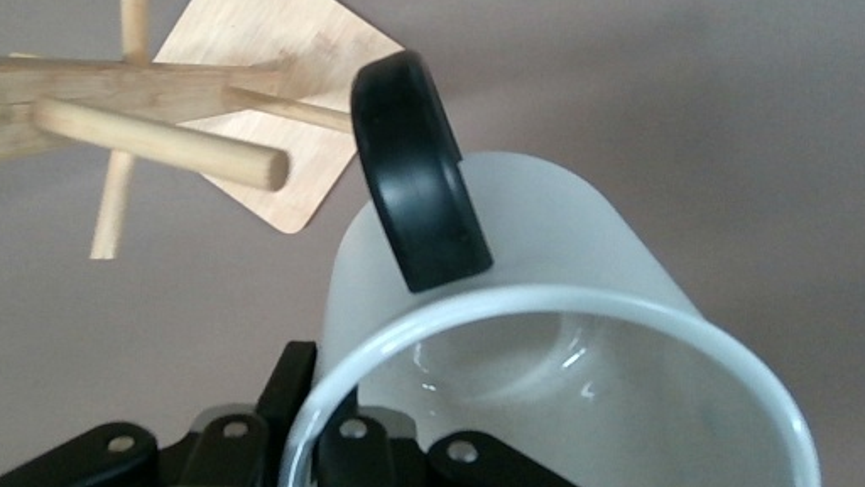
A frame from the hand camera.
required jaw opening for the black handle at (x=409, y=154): 1.7 cm.
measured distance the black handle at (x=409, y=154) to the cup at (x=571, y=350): 11.9 cm.
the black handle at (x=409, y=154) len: 4.3 cm.
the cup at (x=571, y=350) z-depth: 19.9 cm.
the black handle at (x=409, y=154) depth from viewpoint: 11.4 cm.
